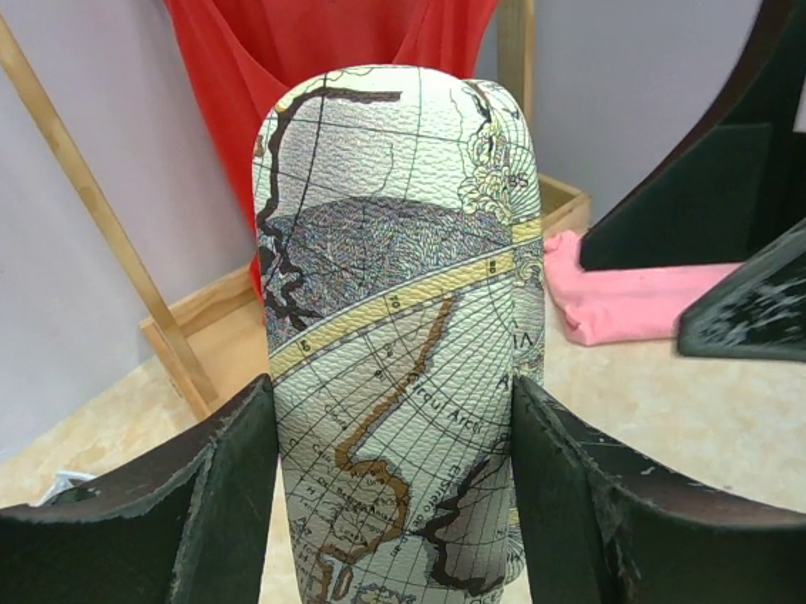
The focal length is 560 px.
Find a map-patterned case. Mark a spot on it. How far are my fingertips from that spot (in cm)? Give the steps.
Where the fingertips would meet: at (398, 391), depth ≈ 14.9 cm
Map-patterned case: at (398, 183), depth ≈ 11.8 cm
Ahead = object depth - fingertip depth = 11.8 - 14.9 = -3.1 cm
Right of the fingertips ≈ 0.0 cm
Down from the fingertips ≈ -4.8 cm
Straight-line distance = √(ahead² + right² + down²) = √((-3.1)² + 0.0² + (-4.8)²) = 5.7 cm
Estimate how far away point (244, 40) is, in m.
0.54
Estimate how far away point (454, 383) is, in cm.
12.7
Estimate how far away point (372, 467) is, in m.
0.13
